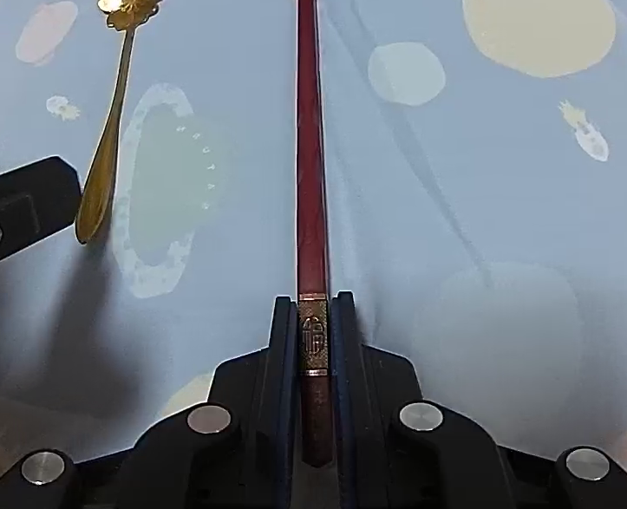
How much is the distance from pixel (401, 172) to pixel (43, 299) (millimetres)? Answer: 112 mm
Compared with pixel (67, 3), is pixel (534, 265) closer to the camera? Answer: Yep
Using depth, how far is pixel (534, 265) from pixel (148, 463) (millimetres)? Answer: 97 mm
Compare the depth of pixel (148, 463) and pixel (122, 443); which is closer to the camera? Answer: Pixel (148, 463)
Tell me the distance from the camera to pixel (43, 299). Give it in millimetres. Answer: 150 mm
Could you estimate how far pixel (401, 172) is from the camera (millimetres)? Answer: 140 mm
